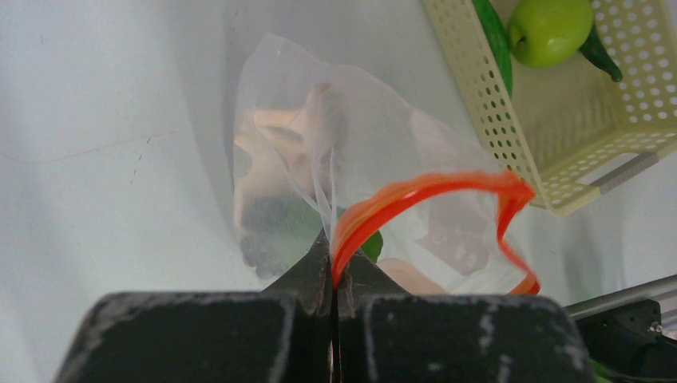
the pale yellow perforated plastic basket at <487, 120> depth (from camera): 37.9 centimeters
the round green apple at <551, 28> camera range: 34.5 centimeters
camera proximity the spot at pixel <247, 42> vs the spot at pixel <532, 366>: the spot at pixel <532, 366>
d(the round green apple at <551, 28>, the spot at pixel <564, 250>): 28.2 centimeters
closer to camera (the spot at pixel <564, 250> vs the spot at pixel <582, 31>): the spot at pixel <582, 31>
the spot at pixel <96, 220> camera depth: 34.2 centimeters
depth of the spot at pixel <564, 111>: 43.2 centimeters
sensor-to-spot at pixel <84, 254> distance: 34.2 centimeters
